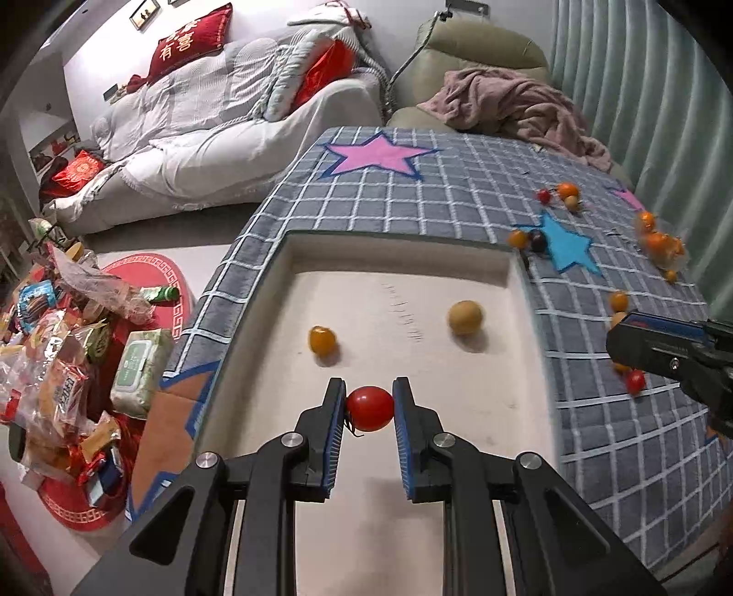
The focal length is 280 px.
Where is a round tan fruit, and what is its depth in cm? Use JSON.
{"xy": [465, 317], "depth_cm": 19.1}
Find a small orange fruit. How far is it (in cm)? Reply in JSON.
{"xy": [323, 340], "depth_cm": 19.1}
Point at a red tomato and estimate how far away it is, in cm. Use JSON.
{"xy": [370, 407], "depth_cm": 10.9}
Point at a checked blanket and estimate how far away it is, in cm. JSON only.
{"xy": [458, 201], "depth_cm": 32.9}
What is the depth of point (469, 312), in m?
0.191
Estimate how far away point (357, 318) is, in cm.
21.9
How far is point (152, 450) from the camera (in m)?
0.148
